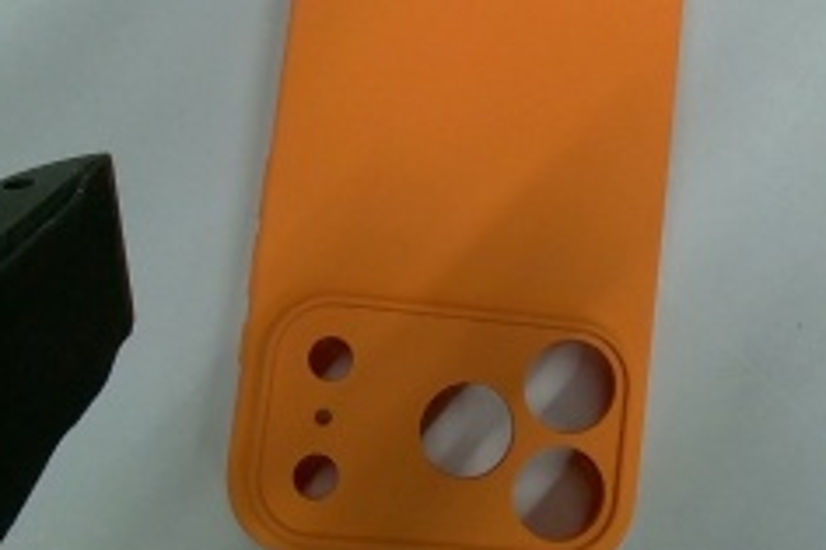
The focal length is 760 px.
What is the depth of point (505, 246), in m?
0.141
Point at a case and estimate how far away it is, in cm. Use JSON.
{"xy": [491, 26], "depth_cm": 14.4}
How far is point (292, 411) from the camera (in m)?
0.133
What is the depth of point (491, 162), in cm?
14.2
